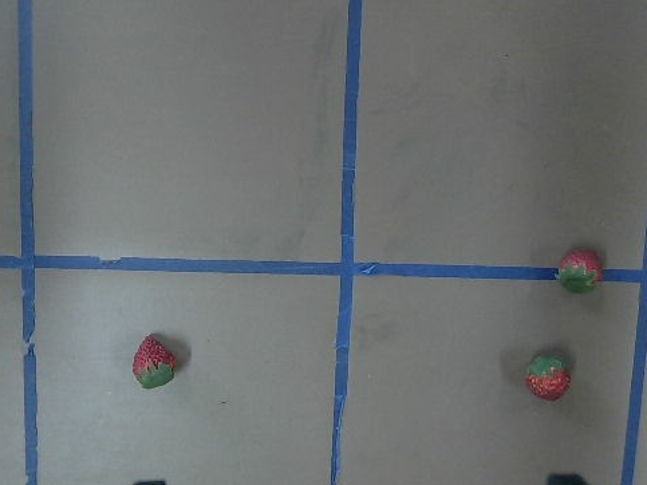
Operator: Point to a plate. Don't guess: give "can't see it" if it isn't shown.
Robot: can't see it
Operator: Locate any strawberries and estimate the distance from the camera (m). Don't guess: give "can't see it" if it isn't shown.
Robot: (153, 362), 0.449 m
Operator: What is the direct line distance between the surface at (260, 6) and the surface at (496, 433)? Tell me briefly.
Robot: Going straight from the surface at (260, 6) to the surface at (496, 433) covers 0.376 m.
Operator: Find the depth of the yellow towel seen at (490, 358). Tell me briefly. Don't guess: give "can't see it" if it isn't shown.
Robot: can't see it
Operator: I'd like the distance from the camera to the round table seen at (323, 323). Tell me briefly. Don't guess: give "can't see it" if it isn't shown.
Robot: can't see it
